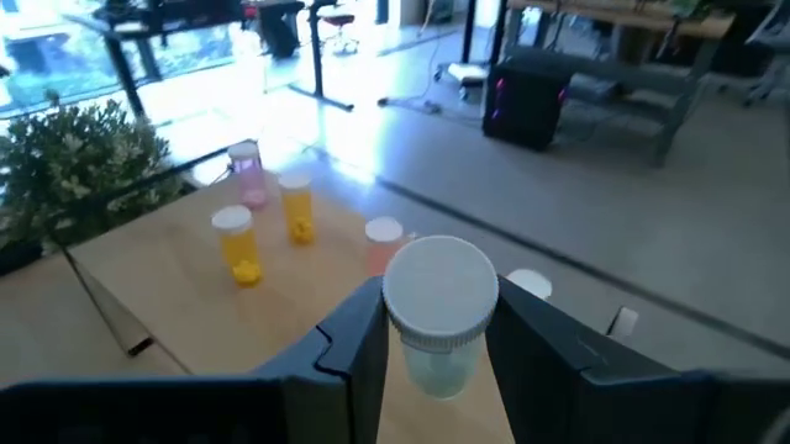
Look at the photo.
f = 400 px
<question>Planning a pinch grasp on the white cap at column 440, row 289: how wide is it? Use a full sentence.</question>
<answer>Width-wise, the white cap at column 440, row 289 comes in at 0.026 m.</answer>
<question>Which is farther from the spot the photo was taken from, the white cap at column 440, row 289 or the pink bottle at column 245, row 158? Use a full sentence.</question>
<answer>When the white cap at column 440, row 289 and the pink bottle at column 245, row 158 are compared by camera distance, the farther is the pink bottle.</answer>
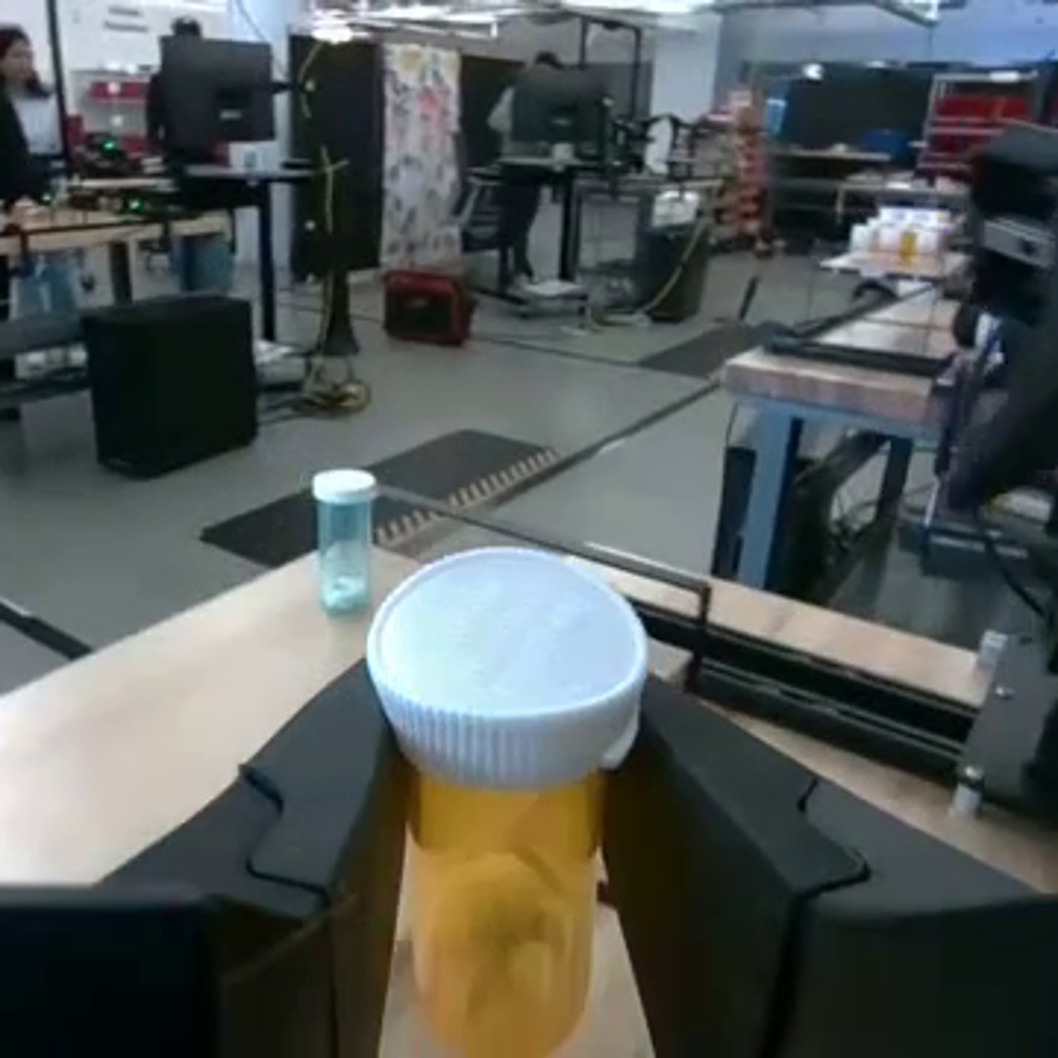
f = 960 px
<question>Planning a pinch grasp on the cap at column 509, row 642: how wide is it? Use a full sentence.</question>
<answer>Width-wise, the cap at column 509, row 642 comes in at 0.025 m.</answer>
